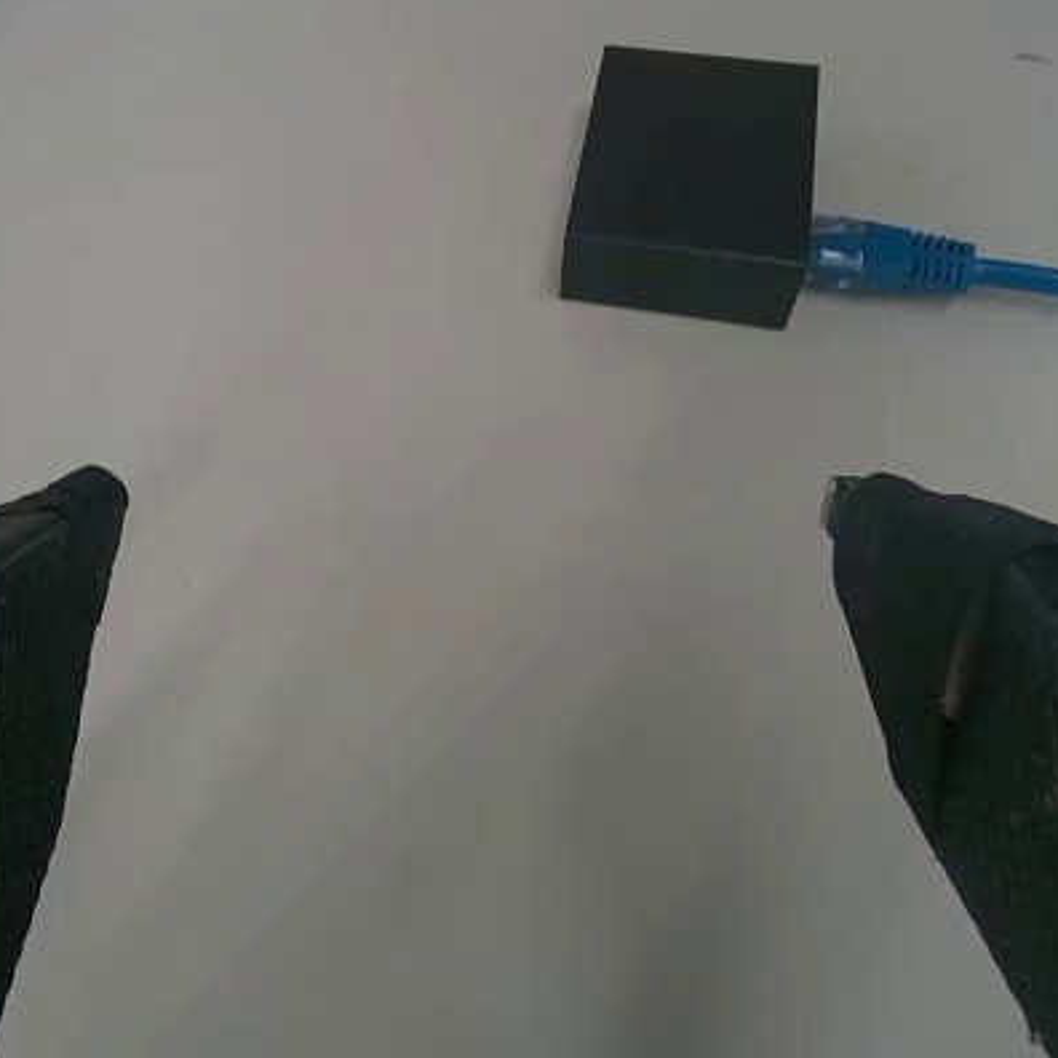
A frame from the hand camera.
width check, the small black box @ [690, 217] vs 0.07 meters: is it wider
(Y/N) N
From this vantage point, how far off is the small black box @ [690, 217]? It's about 19.3 centimeters away.
